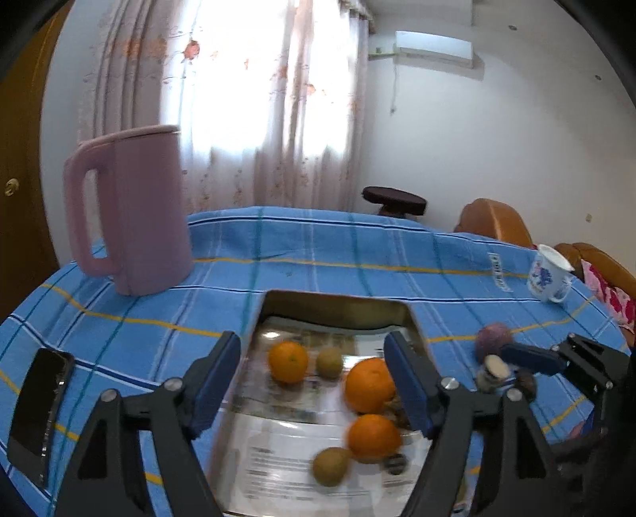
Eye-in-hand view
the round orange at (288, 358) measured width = 3.1cm
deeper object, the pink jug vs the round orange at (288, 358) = The pink jug
